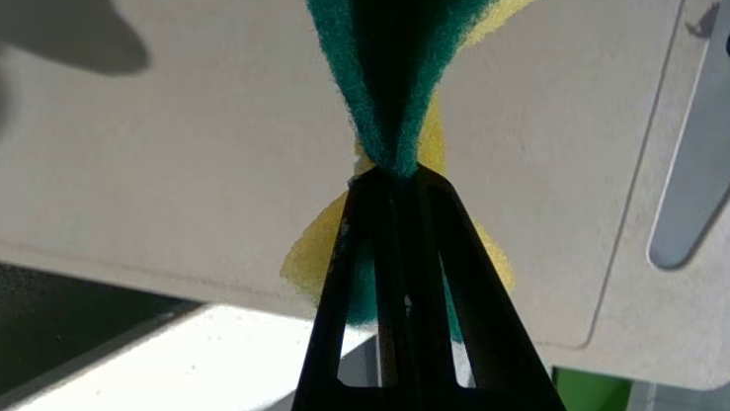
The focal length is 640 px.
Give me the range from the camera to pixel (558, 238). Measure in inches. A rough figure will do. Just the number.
9

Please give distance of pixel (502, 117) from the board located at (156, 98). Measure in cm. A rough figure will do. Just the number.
14

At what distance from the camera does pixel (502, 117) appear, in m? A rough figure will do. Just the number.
0.23

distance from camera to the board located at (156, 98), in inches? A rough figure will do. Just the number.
10

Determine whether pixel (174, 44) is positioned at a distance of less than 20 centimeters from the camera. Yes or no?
No

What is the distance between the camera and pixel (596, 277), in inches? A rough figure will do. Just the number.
10

